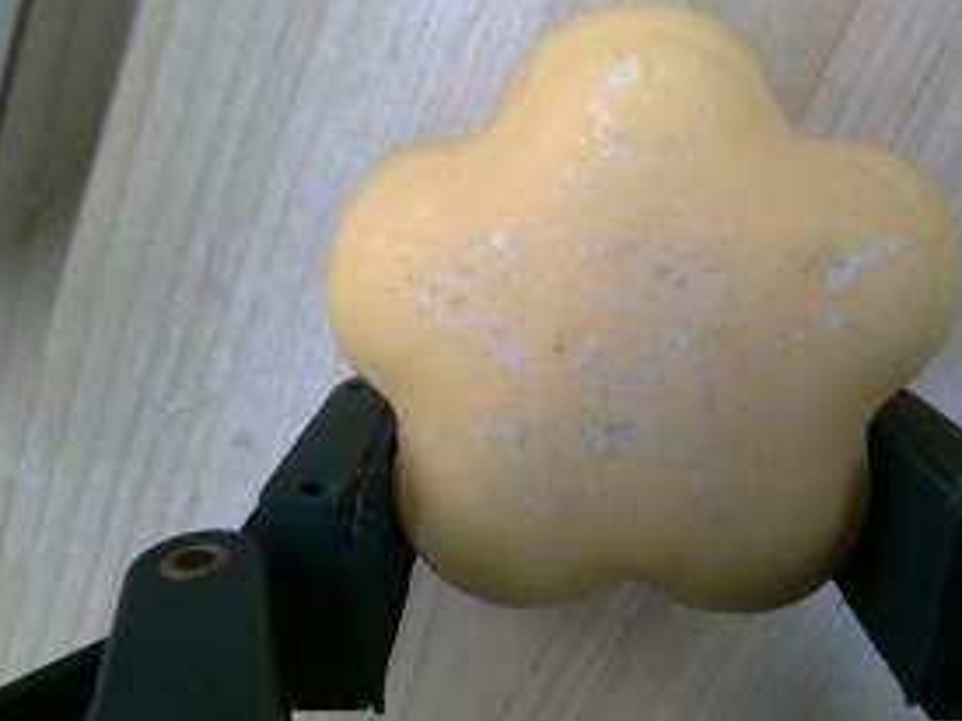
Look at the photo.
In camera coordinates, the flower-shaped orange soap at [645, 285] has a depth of 70 mm.
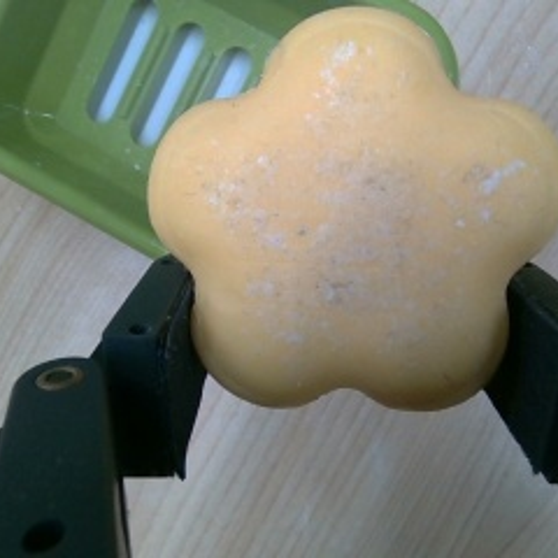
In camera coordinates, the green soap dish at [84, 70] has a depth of 155 mm.
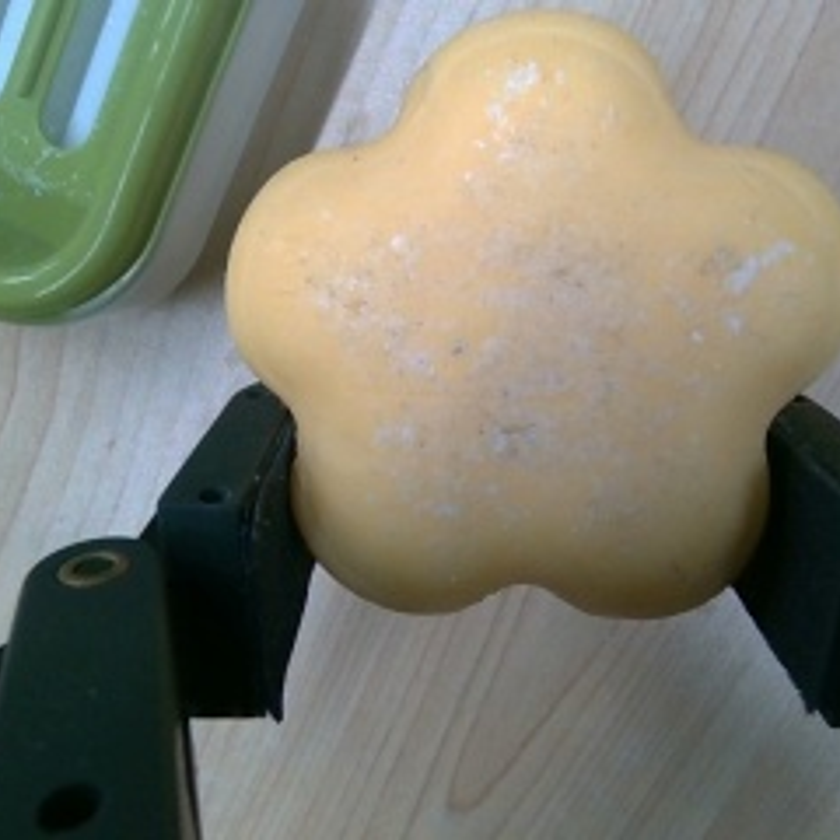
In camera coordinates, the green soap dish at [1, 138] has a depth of 118 mm.
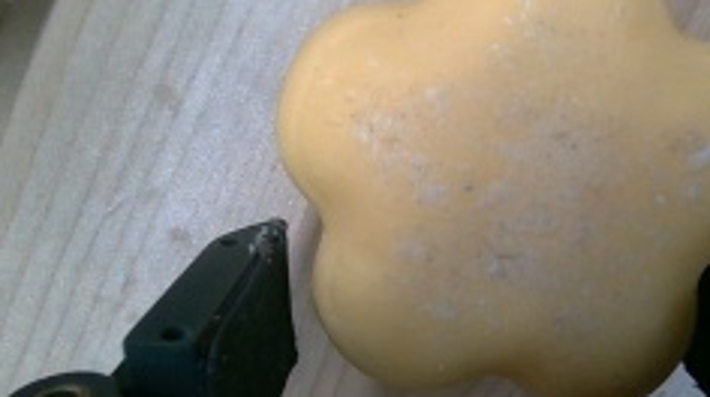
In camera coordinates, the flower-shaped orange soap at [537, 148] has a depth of 69 mm.
